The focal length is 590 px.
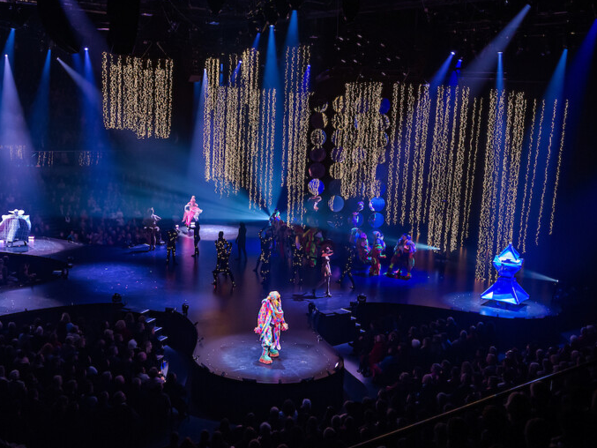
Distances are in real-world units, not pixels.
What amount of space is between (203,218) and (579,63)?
15466 mm

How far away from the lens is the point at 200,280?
1495 cm

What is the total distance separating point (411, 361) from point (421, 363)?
17cm

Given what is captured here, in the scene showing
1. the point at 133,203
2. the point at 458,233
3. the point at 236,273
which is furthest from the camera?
the point at 133,203

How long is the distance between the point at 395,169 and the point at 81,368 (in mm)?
14994

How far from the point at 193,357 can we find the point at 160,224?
44.0 feet

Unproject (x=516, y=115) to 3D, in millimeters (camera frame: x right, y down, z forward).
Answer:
(6401, -3185, 17887)

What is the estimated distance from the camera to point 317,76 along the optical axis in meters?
19.6

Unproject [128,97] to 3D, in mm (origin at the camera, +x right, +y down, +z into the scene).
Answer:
(-7127, -5302, 24393)

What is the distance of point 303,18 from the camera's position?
1792 centimetres

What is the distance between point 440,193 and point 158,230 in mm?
9519

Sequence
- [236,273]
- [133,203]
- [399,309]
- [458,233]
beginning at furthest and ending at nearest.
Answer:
[133,203] > [458,233] > [236,273] > [399,309]

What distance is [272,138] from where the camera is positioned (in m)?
24.4

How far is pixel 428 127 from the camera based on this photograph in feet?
66.9

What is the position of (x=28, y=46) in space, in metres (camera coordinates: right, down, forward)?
(-11.07, -7.30, 23.64)

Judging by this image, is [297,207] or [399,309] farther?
[297,207]

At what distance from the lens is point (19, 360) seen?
812 centimetres

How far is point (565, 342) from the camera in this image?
12.6 metres

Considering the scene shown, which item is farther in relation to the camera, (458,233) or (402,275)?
(458,233)

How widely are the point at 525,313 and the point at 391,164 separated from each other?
29.8 feet

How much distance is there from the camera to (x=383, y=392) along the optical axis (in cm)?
797

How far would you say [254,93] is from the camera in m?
24.1
